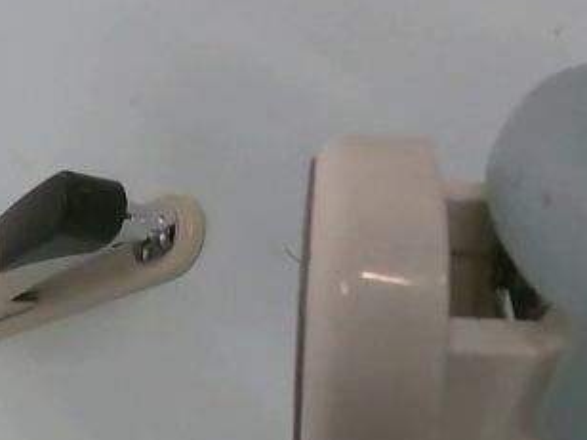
**distance camera point <351, 115>
Use a full sentence.**
The estimated depth of point <351, 115> from the camera is 9.6 inches.

**How much distance lies between point <351, 115> and point <528, 63>, point to point? Use a full sentence.**
From point <351, 115> to point <528, 63> it is 2.4 inches.

**20 inches — is point <427, 117> closer than that to the camera? Answer yes or no.**
yes

**How far from point <454, 84> is point <427, 117>? Use a full sentence.**
Taking depth into account, point <427, 117> and point <454, 84> are 0.5 inches apart.

**Could you estimate how far point <528, 63> is from the camera? Use a full sentence.**
In camera coordinates, point <528, 63> has a depth of 8.1 inches.

**i need the depth for point <454, 84>
Use a full sentence.**
Point <454, 84> sits 8.7 inches from the camera.

